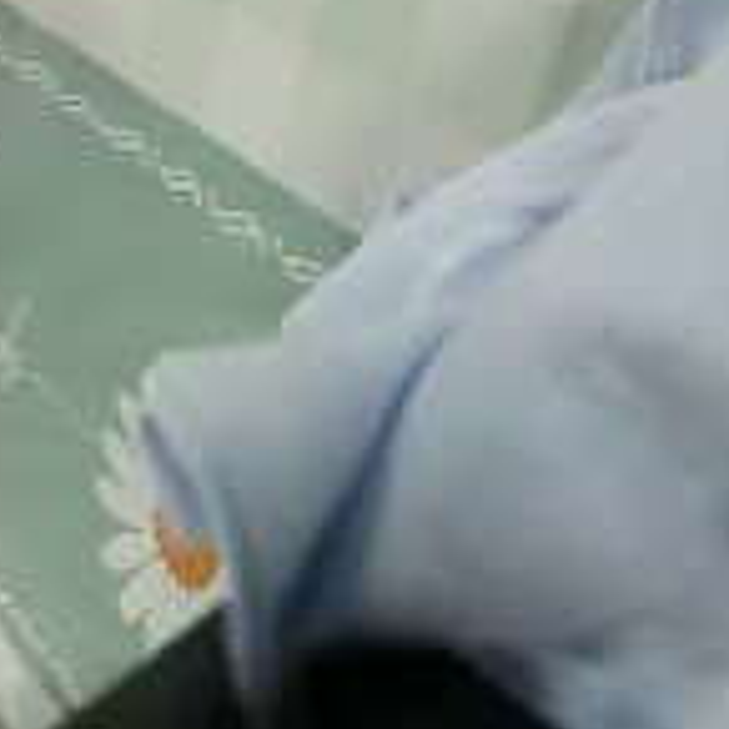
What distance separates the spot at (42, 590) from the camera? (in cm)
About 51.4 centimeters from the camera.
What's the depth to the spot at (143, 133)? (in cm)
41.2 centimeters, roughly.
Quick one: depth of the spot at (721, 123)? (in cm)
It's about 24.9 centimeters away.
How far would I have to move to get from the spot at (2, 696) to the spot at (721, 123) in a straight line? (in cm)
45.7 centimeters
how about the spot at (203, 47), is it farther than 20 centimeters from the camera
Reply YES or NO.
YES
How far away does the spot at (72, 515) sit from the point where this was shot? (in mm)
485 millimeters from the camera.
